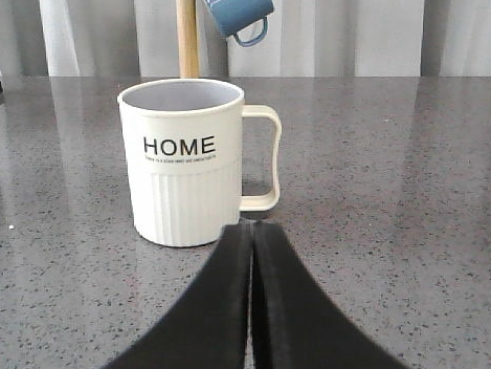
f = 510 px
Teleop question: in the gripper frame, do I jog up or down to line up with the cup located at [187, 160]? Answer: down
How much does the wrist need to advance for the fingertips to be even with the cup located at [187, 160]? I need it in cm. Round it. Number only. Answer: 19
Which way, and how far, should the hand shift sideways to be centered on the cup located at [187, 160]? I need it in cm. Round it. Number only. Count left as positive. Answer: +4
